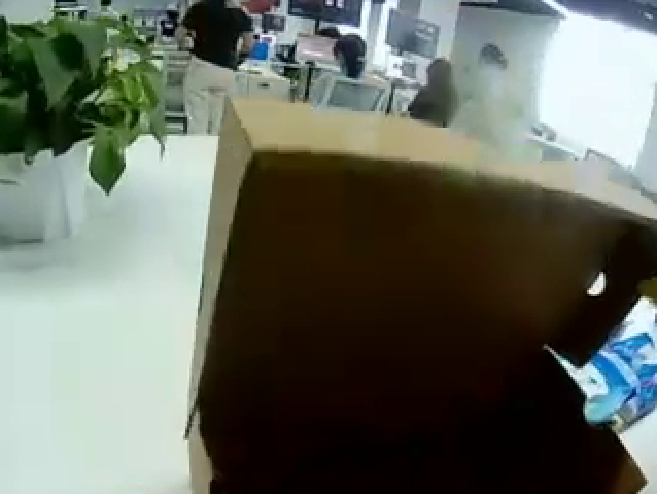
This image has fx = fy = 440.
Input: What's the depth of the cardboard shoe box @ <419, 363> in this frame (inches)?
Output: 10.1 in
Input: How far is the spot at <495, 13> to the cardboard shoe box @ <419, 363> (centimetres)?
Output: 631.8 cm
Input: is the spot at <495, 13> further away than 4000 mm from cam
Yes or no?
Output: Yes
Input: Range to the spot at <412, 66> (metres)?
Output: 3.637 m
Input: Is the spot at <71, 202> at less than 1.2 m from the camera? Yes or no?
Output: Yes
